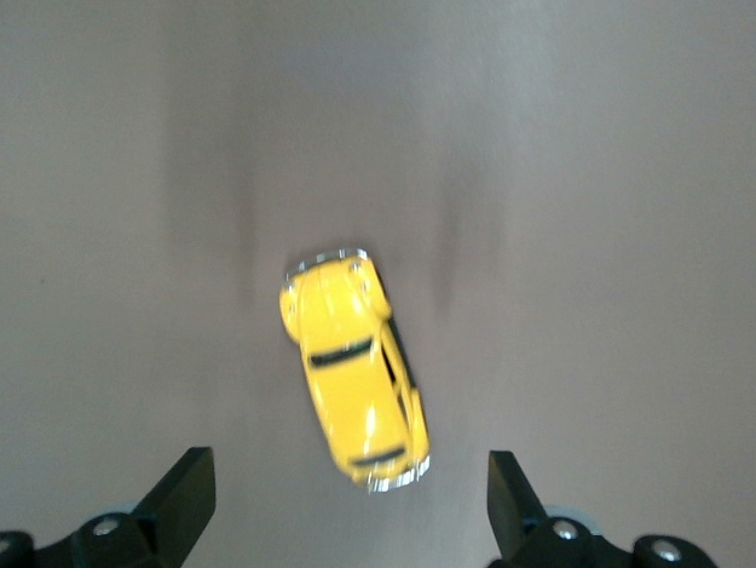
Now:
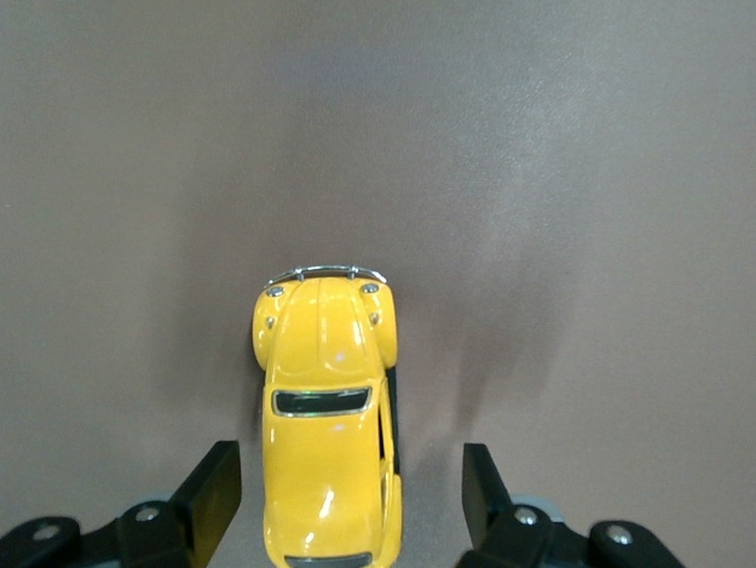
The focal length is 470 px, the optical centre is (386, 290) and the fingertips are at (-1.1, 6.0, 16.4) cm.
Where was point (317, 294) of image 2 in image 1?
[319, 281]
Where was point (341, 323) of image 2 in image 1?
[341, 298]
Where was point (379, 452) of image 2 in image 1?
[390, 377]
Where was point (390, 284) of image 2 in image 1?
[369, 253]
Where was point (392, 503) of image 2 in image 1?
[412, 408]
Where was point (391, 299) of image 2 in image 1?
[372, 268]
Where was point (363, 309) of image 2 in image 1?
[354, 282]
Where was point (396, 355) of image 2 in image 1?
[386, 306]
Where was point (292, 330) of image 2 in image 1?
[308, 311]
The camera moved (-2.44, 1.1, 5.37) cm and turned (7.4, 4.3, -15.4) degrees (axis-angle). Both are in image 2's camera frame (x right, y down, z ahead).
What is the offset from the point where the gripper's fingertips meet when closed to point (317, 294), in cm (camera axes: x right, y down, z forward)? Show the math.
Same point in image 1: (319, 281)
Lens distortion: small
Corrected for the turn = (319, 281) rotated by (-7.4, -4.3, 15.4) degrees = (279, 319)
Shift in x = 279 - 317 = -38 px
Pixels from centre = 279 - 386 = -107 px
Depth = (focal length * move right - pixels from centre * move ahead) / shift = (470 * (-2.44) - (-107) * 5.37) / (-38) = (-1146.8 - (-574.59)) / (-38) = -572.21 / (-38) = 15.1 cm
Right of the camera = (x - centre x) * depth / focal length = (317 - 386) * 15.1 / 470 = -2.2 cm
Down from the camera = (y - centre y) * depth / focal length = (294 - 290) * 15.1 / 470 = 0.1 cm
From the fingertips = (right, down, depth) - fingertips = (-2.2, 0.1, 15.1) - (-1.1, 6.0, 16.4) = (-1.1, -5.9, -1.3) cm
Between the fingers? no
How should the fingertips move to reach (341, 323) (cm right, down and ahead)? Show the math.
Same point in image 1: (341, 298)
Lens distortion: small
Corrected for the turn = (341, 298) rotated by (-7.4, -4.3, 15.4) degrees = (296, 342)
Shift in x = 296 - 341 = -45 px
Pixels from centre = 296 - 386 = -90 px
Depth = (focal length * move right - pixels from centre * move ahead) / shift = (470 * (-2.44) - (-90) * 5.37) / (-45) = (-1146.8 - (-483.3)) / (-45) = -663.5 / (-45) = 14.7 cm
Right of the camera = (x - centre x) * depth / focal length = (341 - 386) * 14.7 / 470 = -1.4 cm
Down from the camera = (y - centre y) * depth / focal length = (323 - 290) * 14.7 / 470 = 1.0 cm
From the fingertips = (right, down, depth) - fingertips = (-1.4, 1.0, 14.7) - (-1.1, 6.0, 16.4) = (-0.3, -5.0, -1.7) cm
Between the fingers? no
